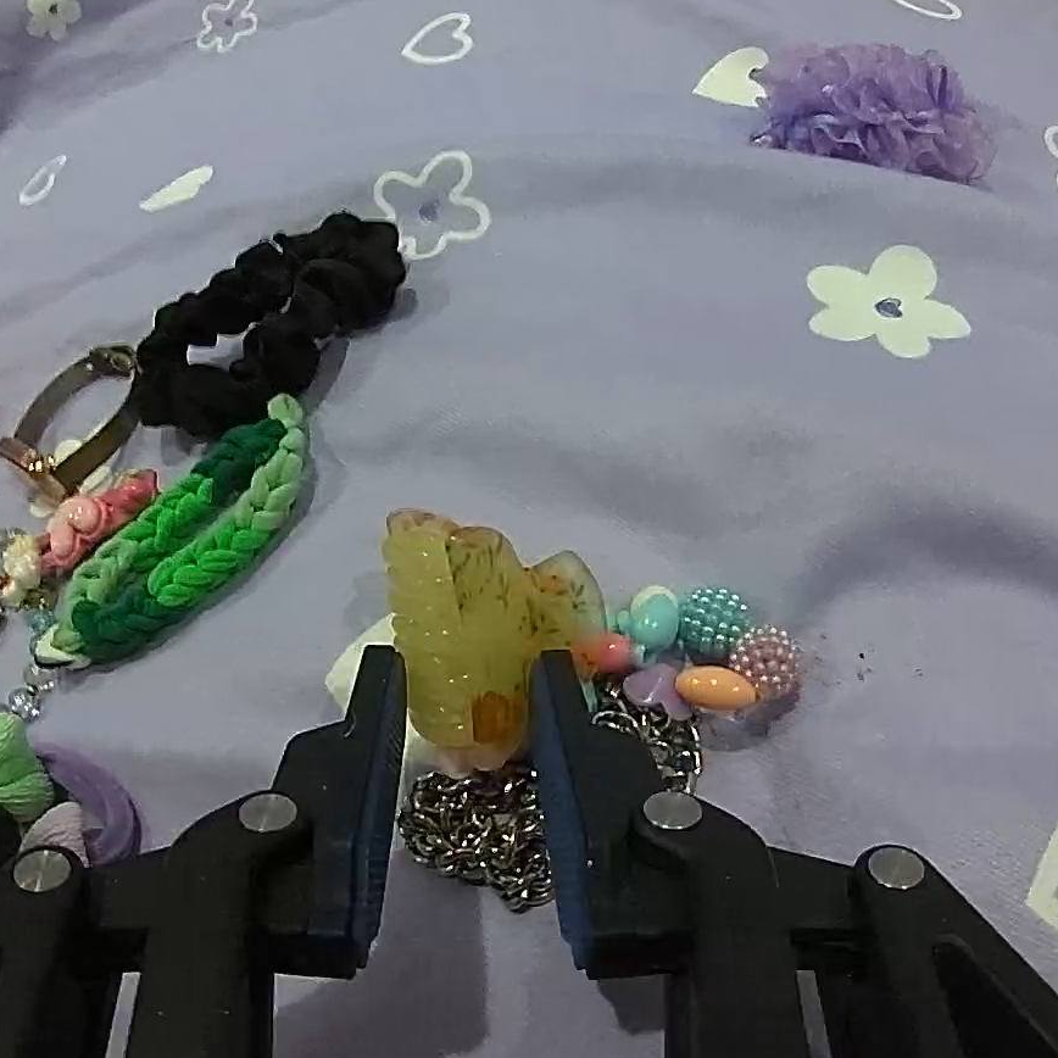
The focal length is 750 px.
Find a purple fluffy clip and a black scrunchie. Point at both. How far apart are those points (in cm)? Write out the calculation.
Purple fluffy clip: at (859, 104), depth ≈ 18.2 cm
Black scrunchie: at (298, 290), depth ≈ 20.0 cm
Difference in the image plane ≈ 17.5 cm
Depth difference = 20.0 - 18.2 = 1.8 cm
Total distance = √(difference in the image plane² + depth difference²) = √(17.5² + 1.8²) = 17.6 cm
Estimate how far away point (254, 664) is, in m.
0.159
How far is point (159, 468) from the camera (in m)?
0.210
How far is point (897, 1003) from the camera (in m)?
0.047
